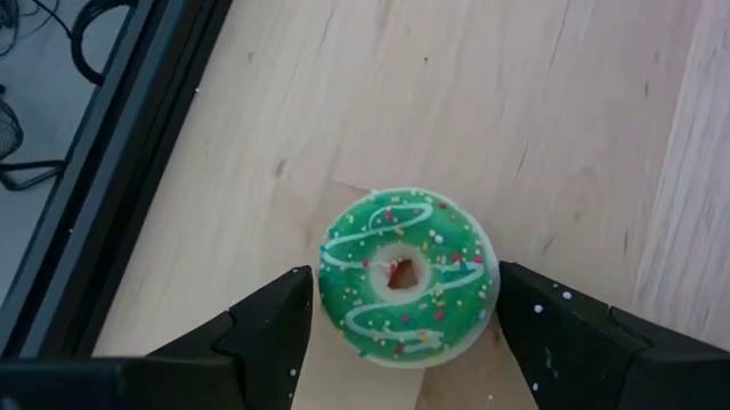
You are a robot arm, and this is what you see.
Operator: How wide is the green-iced donut seen at (408, 326), for grasping purposes in centimeters? No need to be exact. Format: JSON
Robot: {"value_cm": 5}
